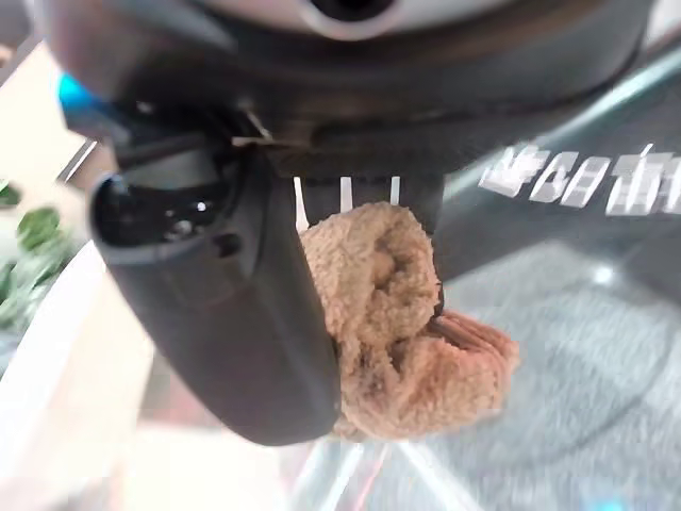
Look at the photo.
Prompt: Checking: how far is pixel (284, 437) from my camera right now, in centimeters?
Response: It's about 8.0 centimeters away.

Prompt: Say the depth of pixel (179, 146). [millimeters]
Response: Looks like 51 millimeters.

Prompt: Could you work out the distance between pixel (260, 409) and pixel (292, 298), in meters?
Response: My estimate is 0.030 meters.

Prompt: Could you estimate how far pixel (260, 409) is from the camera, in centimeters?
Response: Roughly 7.3 centimeters.

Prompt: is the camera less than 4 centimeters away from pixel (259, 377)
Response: no

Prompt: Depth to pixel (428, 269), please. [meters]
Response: I'd estimate 0.090 meters.

